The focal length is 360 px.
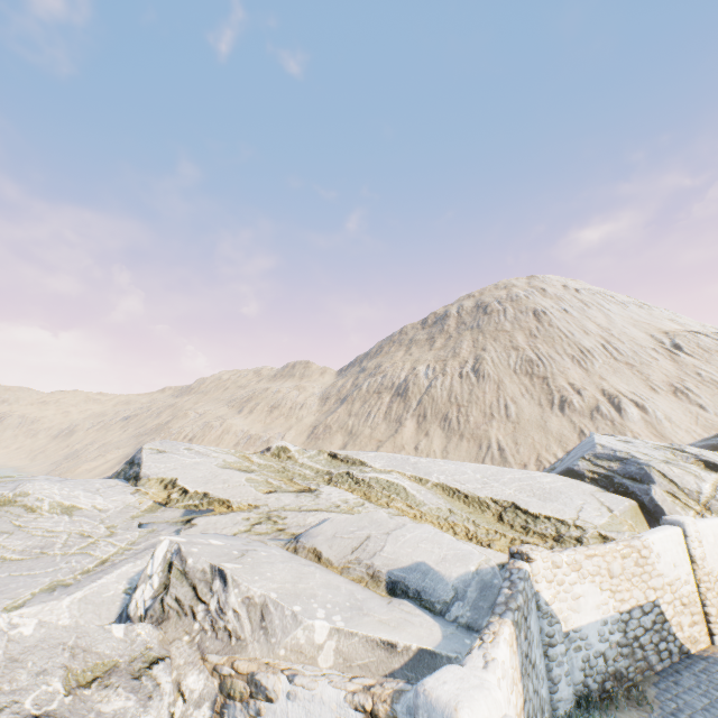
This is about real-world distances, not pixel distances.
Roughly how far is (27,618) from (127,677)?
4.71ft

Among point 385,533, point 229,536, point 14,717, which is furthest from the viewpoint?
point 385,533

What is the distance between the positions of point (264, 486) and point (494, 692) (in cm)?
1049

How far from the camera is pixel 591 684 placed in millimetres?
8133

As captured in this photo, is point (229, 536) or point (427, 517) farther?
point (427, 517)

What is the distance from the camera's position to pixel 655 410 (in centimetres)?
4319

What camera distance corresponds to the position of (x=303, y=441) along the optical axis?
64.9 m

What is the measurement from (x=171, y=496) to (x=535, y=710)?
37.2ft

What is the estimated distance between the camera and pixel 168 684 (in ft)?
14.5

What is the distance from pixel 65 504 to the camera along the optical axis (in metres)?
10.5

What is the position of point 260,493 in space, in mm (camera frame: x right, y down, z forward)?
(-3394, 4636, 12414)

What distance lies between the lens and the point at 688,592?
33.6 feet

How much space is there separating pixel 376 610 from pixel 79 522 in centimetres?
867

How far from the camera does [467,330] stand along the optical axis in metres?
78.8

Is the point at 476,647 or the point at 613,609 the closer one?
the point at 476,647

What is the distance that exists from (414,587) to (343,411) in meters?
62.2

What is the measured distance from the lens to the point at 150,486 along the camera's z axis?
12.4 metres

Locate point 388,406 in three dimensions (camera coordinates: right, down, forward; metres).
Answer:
(5.27, 8.45, 63.66)

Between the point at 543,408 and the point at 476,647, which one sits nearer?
the point at 476,647

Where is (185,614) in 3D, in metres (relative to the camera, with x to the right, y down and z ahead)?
(-2.60, 3.83, 5.39)

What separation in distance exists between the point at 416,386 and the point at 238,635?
60.3 meters

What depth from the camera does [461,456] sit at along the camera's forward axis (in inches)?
1796

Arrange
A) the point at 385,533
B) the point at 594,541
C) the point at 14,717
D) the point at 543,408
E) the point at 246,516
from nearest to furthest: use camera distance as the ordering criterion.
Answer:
the point at 14,717
the point at 385,533
the point at 246,516
the point at 594,541
the point at 543,408
